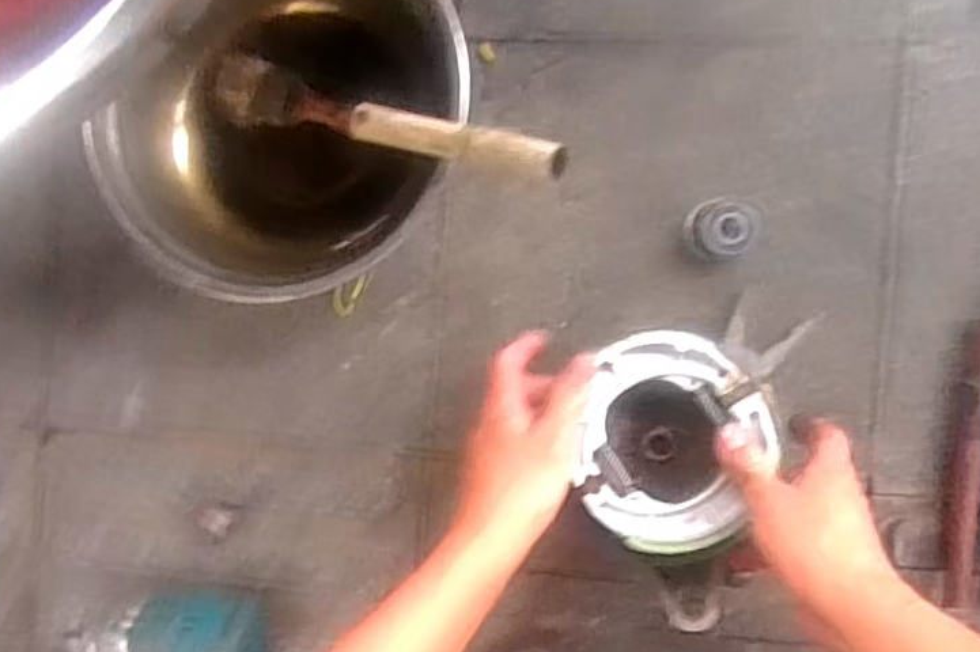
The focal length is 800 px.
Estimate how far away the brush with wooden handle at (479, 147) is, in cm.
51.5
